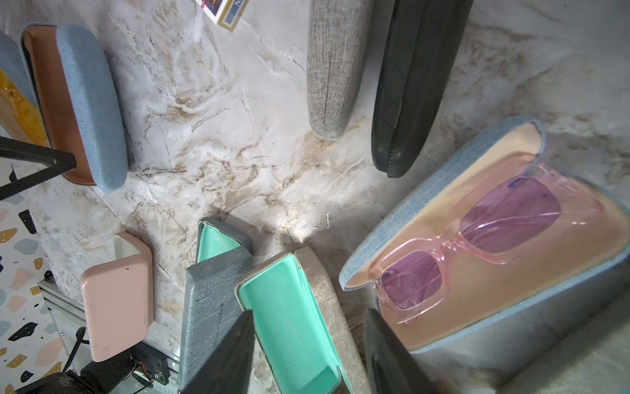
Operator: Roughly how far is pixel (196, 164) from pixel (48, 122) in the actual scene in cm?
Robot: 16.3 cm
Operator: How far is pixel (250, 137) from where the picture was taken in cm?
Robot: 22.2 cm
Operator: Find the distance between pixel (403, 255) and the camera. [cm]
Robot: 17.7 cm
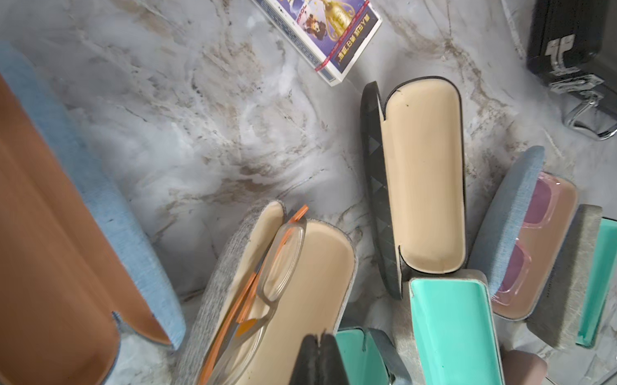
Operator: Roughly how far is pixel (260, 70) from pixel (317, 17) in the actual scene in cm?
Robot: 5.2 cm
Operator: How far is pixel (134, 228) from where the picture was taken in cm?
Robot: 14.4 cm
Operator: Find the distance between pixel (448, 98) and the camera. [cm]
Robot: 20.7 cm
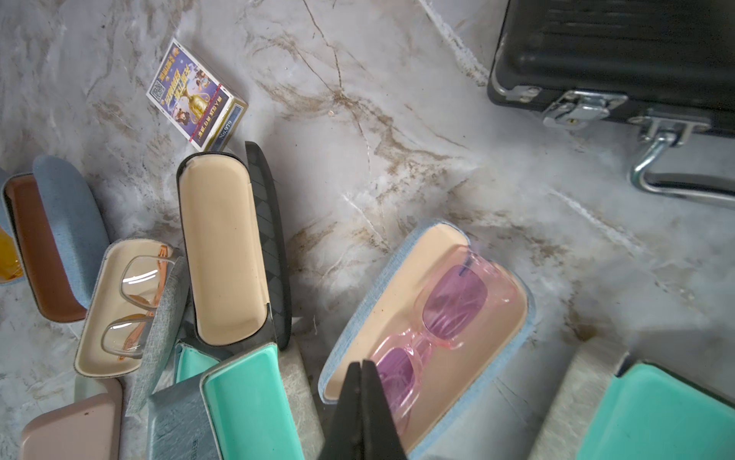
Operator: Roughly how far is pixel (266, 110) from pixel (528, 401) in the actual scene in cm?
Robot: 32.1 cm
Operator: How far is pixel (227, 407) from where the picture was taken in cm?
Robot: 22.2 cm
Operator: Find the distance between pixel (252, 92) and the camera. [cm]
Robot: 24.5 cm
